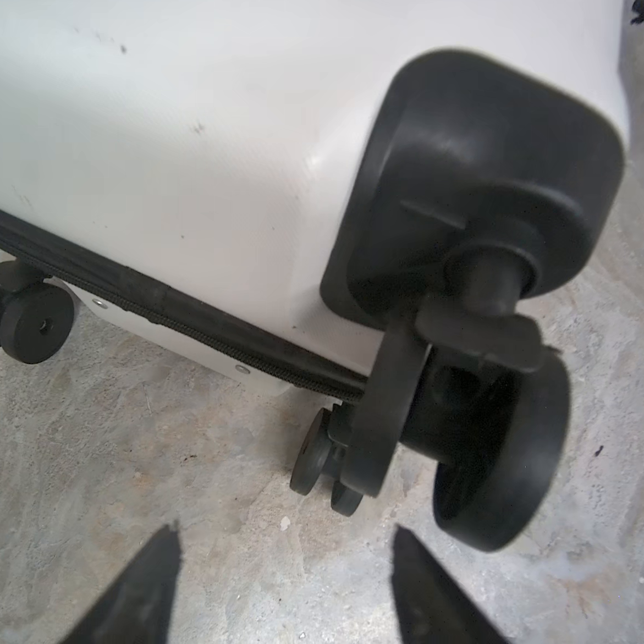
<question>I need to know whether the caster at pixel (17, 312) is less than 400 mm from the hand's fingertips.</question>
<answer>Yes.</answer>
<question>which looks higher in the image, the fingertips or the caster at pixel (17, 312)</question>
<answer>The caster at pixel (17, 312).</answer>
